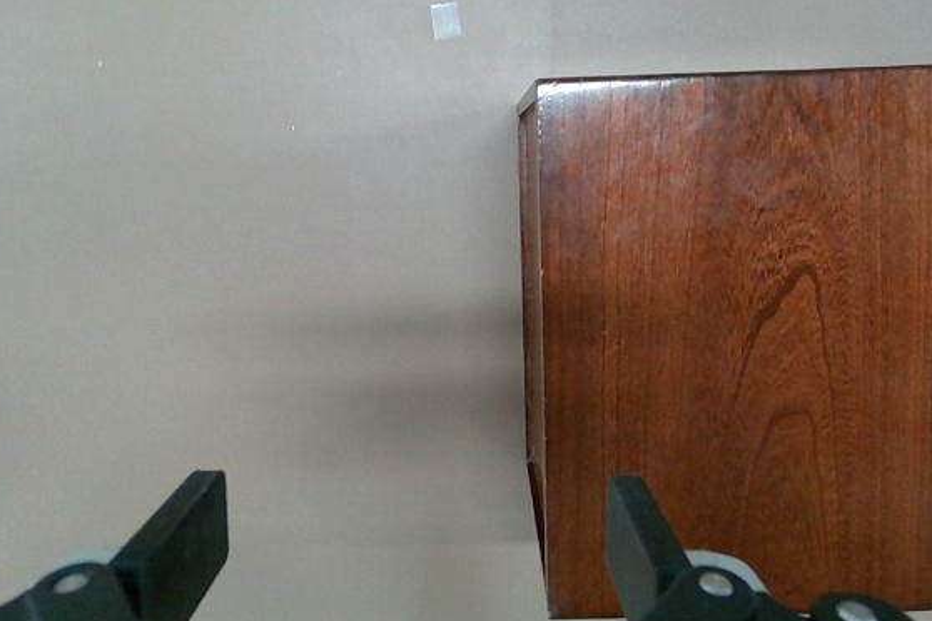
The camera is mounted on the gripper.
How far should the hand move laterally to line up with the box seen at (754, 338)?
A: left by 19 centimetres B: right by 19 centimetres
B
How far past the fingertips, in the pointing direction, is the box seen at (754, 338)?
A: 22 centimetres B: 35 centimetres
A
